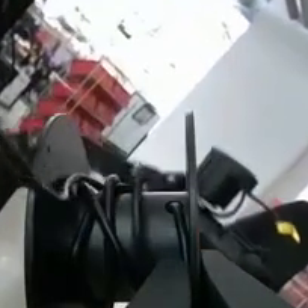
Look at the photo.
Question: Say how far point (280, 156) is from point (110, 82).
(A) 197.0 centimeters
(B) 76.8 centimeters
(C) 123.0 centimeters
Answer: A

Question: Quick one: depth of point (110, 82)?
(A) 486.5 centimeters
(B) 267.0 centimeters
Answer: A

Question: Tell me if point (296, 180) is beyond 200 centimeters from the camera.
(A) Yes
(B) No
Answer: A

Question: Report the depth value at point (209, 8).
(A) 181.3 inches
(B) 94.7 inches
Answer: A

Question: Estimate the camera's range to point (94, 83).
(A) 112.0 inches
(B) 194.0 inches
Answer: B

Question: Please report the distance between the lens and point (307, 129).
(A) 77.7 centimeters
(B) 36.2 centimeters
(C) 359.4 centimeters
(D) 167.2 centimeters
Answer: C

